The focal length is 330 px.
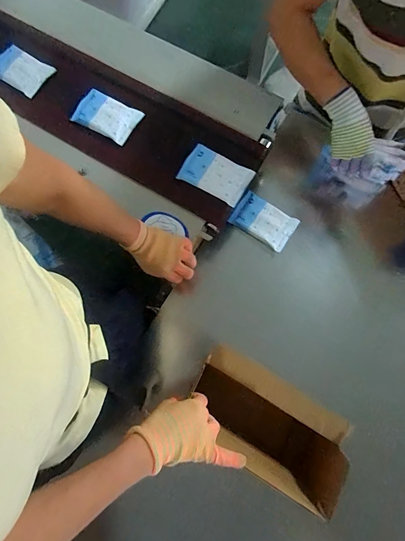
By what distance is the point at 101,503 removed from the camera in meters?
0.379

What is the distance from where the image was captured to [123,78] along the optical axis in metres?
0.712

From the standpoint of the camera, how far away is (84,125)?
0.679 metres

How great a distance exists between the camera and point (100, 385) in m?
0.437

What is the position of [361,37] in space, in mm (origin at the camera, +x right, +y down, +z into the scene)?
(303, -445, 624)

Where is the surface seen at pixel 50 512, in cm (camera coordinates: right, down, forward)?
(-16.1, 25.7, 34.6)

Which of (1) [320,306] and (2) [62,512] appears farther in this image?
(1) [320,306]

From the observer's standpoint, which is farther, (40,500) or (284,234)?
(284,234)

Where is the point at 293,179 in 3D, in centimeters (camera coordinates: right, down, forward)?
(22.3, -22.3, 80.3)

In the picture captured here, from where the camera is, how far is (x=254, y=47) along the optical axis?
1189 mm

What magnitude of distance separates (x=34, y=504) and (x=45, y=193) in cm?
34.0

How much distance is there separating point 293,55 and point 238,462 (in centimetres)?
71.8

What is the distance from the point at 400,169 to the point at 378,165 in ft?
0.147

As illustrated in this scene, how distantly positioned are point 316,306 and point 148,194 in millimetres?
466

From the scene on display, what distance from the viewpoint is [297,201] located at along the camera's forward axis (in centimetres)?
75.1

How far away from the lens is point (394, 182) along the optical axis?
69.6 cm

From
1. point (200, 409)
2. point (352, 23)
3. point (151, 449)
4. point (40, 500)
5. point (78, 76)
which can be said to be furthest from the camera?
point (78, 76)

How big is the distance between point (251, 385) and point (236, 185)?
367mm

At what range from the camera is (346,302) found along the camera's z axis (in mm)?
755

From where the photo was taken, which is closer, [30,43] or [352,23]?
[352,23]

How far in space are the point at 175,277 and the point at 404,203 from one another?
20.17 inches

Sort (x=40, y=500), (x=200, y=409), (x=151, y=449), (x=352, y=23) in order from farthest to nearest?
(x=352, y=23) > (x=200, y=409) > (x=151, y=449) > (x=40, y=500)

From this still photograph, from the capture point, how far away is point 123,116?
67.9cm
